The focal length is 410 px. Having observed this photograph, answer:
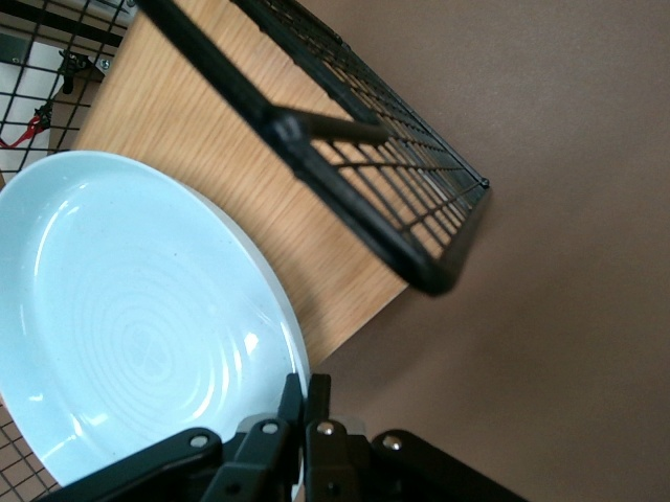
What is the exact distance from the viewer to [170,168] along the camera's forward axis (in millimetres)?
173

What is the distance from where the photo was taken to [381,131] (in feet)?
0.304

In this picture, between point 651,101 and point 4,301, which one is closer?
point 4,301

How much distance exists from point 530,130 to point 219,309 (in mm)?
222

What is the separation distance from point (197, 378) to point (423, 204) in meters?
0.148

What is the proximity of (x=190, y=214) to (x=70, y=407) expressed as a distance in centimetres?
14.4

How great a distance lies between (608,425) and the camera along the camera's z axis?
27.8cm

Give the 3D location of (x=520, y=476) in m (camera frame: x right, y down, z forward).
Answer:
(0.141, 0.172, 0.308)

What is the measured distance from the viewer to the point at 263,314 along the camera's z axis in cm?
16.4

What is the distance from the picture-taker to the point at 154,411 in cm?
20.4

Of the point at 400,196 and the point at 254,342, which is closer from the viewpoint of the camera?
the point at 400,196

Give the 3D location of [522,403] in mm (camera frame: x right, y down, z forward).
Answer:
(137, 111, 297)

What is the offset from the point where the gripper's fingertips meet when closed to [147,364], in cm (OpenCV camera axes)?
(-8.3, -0.5, 3.4)

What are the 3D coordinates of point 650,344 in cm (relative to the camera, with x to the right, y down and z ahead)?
(20.2, 5.9, 25.9)

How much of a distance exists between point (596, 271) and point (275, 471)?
250 millimetres

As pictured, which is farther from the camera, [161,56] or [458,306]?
[458,306]

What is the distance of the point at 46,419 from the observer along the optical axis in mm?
213

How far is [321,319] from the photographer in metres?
0.161

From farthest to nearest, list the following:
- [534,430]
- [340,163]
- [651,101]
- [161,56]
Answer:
[534,430]
[651,101]
[161,56]
[340,163]

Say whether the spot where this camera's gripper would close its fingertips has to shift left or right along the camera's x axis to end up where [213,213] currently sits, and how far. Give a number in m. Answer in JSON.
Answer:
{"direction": "left", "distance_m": 0.035}

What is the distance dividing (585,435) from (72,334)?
0.335m

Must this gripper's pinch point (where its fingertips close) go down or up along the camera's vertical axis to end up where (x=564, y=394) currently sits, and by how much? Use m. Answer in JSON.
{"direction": "down", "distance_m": 0.041}

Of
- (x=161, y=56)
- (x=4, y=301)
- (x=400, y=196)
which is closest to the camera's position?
(x=400, y=196)

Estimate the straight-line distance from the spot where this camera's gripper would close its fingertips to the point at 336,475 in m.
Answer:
0.073

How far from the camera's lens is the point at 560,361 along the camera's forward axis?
0.281 meters

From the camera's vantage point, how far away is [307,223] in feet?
0.507

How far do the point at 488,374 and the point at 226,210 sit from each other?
235 mm
